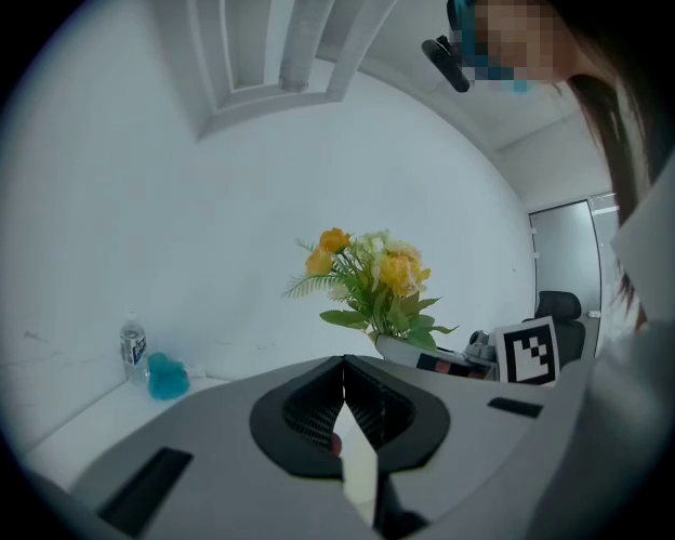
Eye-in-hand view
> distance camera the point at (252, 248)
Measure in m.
0.461 m
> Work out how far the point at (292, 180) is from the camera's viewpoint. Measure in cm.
51.2 cm
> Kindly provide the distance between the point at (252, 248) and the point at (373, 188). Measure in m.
0.504 m
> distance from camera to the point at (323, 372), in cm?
8.3 cm
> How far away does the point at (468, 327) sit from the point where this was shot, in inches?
30.0 in
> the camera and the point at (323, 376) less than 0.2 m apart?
yes
